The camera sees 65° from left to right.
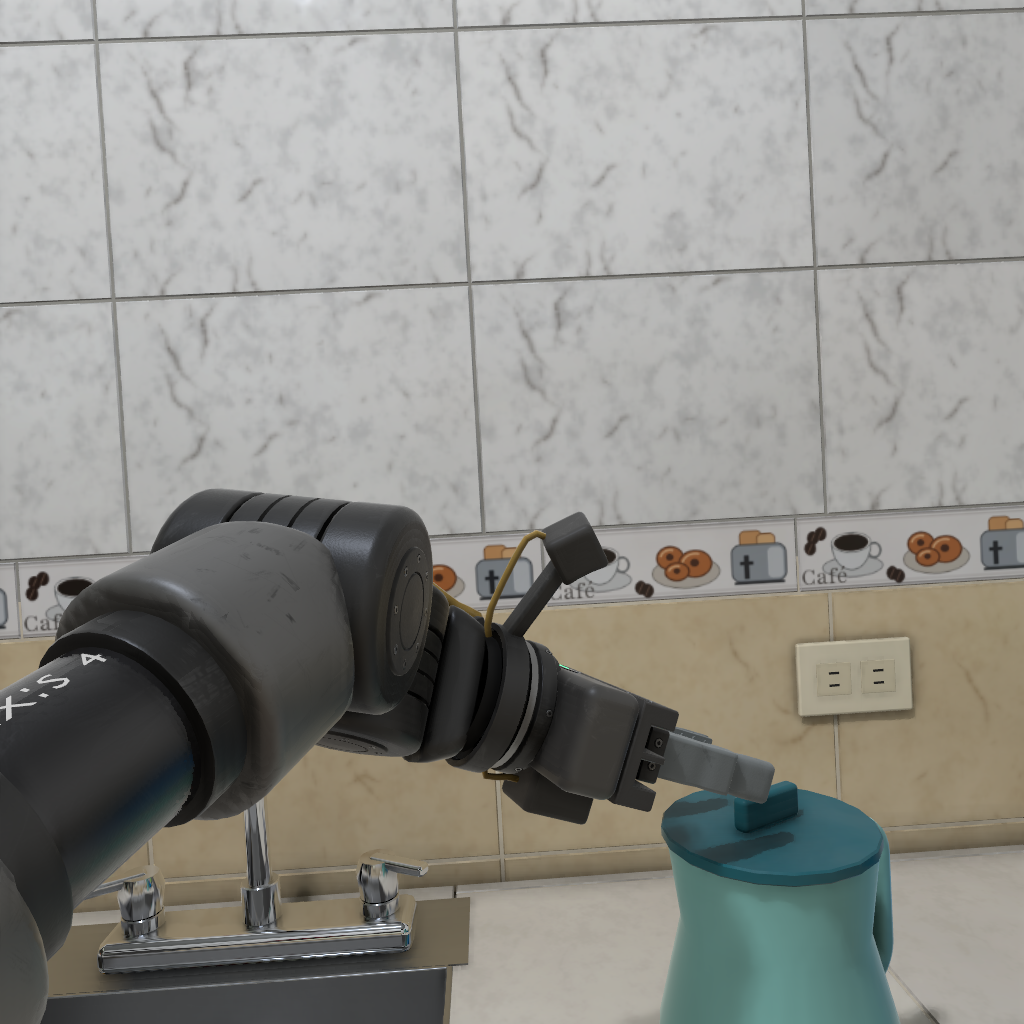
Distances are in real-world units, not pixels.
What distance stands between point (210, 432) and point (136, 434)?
69 millimetres

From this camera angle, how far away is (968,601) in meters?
0.788

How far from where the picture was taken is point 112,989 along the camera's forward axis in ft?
2.072

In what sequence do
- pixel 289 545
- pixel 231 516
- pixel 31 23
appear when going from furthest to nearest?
1. pixel 31 23
2. pixel 231 516
3. pixel 289 545

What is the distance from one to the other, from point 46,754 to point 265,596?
67mm

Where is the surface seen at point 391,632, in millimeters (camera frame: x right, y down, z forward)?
(-40, 40, 263)

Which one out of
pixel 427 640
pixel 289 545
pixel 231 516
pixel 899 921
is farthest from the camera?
pixel 899 921

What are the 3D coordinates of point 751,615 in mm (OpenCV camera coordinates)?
(235, 102, 780)

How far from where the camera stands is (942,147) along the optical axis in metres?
0.776

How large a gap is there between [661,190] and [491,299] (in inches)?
7.69

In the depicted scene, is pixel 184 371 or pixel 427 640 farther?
pixel 184 371

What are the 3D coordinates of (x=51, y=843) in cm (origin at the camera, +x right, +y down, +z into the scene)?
(-9.3, 6.7, 16.0)

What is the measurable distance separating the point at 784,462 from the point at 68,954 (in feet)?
2.573

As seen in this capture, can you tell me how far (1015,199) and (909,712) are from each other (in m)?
0.515

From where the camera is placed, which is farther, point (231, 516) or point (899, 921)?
point (899, 921)

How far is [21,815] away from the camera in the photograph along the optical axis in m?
0.157

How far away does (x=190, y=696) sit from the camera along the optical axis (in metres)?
0.200

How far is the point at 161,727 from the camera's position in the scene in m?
0.194

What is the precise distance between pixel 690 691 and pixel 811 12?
2.195ft

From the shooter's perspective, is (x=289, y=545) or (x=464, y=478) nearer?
(x=289, y=545)

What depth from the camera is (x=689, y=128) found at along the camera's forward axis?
2.516ft

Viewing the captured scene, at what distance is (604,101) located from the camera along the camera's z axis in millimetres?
763

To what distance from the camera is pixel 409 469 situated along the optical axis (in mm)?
764
